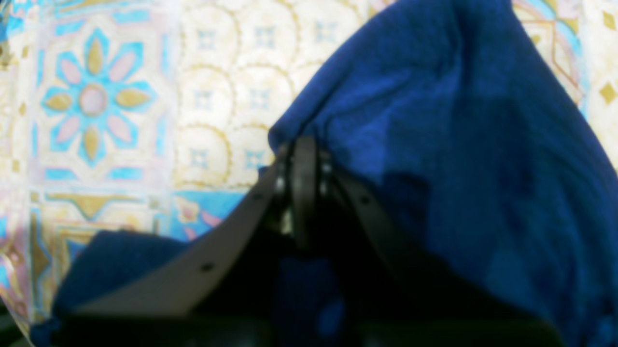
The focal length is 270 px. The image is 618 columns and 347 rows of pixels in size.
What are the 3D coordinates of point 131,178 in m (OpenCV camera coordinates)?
(-0.095, 0.002, 0.140)

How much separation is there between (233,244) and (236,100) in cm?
8.7

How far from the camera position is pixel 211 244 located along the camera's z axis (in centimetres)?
6.5

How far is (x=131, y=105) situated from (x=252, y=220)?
111 millimetres

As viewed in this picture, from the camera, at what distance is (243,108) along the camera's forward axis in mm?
131

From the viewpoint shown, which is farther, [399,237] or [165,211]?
[165,211]

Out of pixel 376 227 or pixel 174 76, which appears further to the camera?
pixel 174 76

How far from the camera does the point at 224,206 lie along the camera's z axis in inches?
5.33

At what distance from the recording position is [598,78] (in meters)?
0.11

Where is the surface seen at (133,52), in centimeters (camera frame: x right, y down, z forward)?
(-9.1, -6.3, 13.5)

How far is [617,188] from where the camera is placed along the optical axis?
0.10 metres

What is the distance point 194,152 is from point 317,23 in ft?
0.29

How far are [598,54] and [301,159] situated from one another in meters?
0.13

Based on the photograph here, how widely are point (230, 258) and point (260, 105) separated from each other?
0.288 feet

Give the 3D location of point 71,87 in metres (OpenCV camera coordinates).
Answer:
(-0.128, -0.046, 0.140)

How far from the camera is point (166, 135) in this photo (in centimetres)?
13.6

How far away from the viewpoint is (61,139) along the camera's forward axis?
0.14 meters

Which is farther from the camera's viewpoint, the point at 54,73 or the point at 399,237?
the point at 54,73

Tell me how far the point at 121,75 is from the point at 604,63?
225 millimetres

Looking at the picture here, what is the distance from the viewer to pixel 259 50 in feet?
0.42

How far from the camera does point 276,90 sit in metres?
0.13
